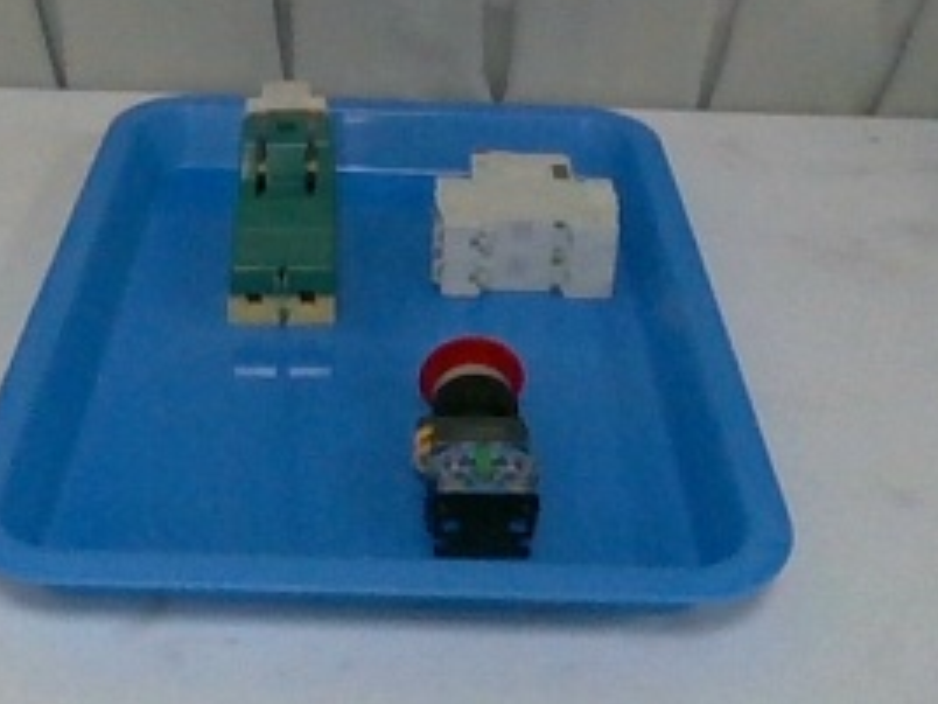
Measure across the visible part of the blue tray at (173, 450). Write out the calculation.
True size ≈ 26.1 cm
Edge pixels: (20, 342), (737, 362)
Size in pixels = √((737 - 20)² + (362 - 342)²) = 717 px
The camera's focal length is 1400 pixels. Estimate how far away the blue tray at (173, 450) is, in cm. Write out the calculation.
Depth = focal length × true size / size in pixels = 1400 × 26.1 / 717 = 51.0 cm
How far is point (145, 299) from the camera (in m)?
0.59
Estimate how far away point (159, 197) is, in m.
0.66
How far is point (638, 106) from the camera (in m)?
0.75
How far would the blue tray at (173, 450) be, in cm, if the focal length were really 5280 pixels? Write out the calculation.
Depth = focal length × true size / size in pixels = 5280 × 26.1 / 717 = 192.2 cm
